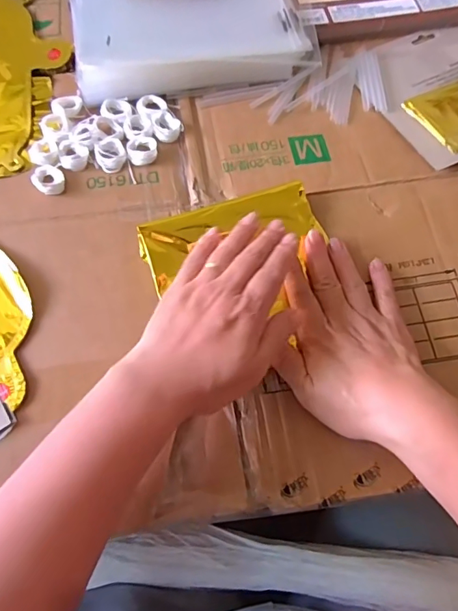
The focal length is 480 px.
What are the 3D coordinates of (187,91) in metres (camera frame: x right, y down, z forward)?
(-0.041, -0.211, 0.472)

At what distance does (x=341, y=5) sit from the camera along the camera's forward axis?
504mm

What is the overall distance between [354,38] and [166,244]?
310 mm

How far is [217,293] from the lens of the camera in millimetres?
315

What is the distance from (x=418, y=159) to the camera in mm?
432

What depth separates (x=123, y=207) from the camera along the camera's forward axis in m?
0.410

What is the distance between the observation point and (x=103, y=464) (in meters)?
0.258

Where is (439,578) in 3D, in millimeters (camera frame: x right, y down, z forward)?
(197, 257, 460)

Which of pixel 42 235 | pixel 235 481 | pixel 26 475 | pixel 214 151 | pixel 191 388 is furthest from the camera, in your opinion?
pixel 214 151

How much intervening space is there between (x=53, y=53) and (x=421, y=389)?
46.2 cm

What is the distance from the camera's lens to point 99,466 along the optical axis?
10.13 inches

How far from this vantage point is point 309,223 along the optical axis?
0.405m

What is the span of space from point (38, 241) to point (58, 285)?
4.8 centimetres

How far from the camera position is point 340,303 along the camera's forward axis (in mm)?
364

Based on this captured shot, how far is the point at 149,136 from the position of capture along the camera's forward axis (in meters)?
0.438

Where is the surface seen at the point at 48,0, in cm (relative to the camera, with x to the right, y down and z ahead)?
(-20.4, -34.5, 53.3)

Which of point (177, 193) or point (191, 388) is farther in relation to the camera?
point (177, 193)

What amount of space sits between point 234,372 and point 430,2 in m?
0.461

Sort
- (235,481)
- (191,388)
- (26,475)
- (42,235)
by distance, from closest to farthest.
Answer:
(26,475), (191,388), (235,481), (42,235)

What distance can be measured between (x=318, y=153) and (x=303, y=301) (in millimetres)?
160

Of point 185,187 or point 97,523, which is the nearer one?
point 97,523

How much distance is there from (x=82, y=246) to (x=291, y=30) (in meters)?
0.296

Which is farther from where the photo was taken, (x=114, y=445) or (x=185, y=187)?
(x=185, y=187)
